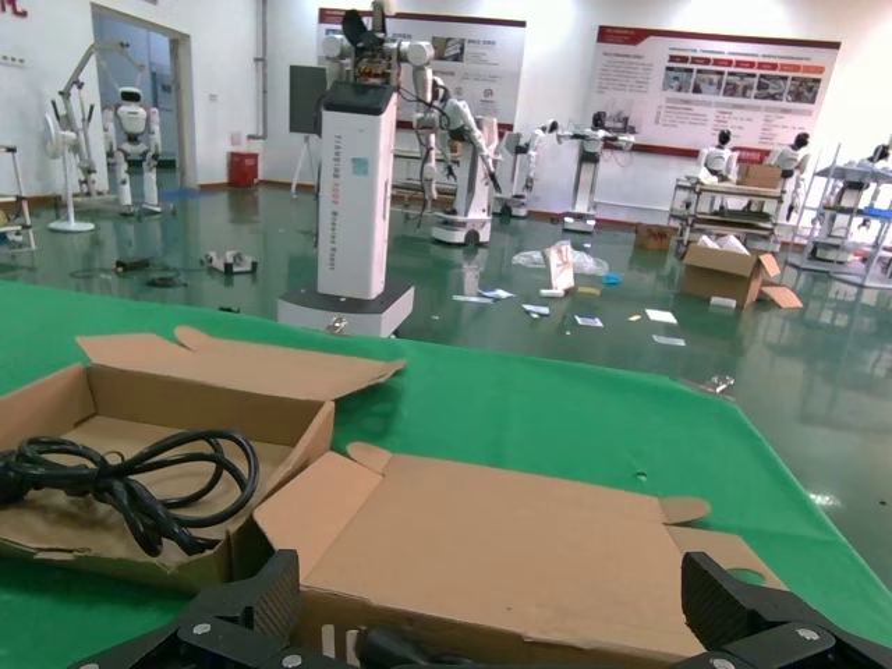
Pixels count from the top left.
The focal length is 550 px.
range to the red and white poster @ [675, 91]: 6.21m.
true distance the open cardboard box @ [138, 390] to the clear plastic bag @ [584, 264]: 4.95m.
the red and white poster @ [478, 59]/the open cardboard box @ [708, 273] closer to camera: The open cardboard box.
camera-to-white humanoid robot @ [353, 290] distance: 2.65m.
